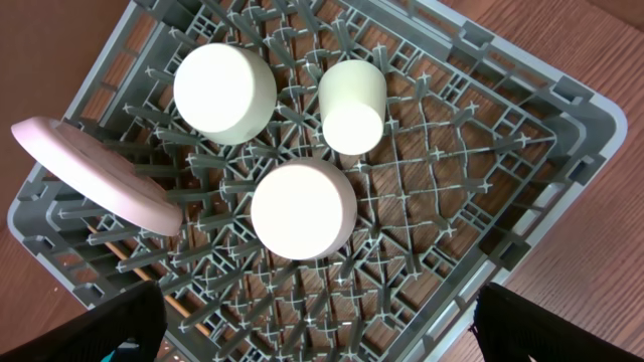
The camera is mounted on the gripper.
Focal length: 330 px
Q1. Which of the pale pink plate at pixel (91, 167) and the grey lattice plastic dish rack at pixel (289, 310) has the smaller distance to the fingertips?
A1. pale pink plate

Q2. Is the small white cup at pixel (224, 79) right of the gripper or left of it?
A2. left

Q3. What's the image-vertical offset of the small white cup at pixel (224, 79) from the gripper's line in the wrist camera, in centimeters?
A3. up: 2.3

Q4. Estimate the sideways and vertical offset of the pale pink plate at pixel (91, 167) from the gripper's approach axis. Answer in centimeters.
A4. left: 19.5, down: 3.4

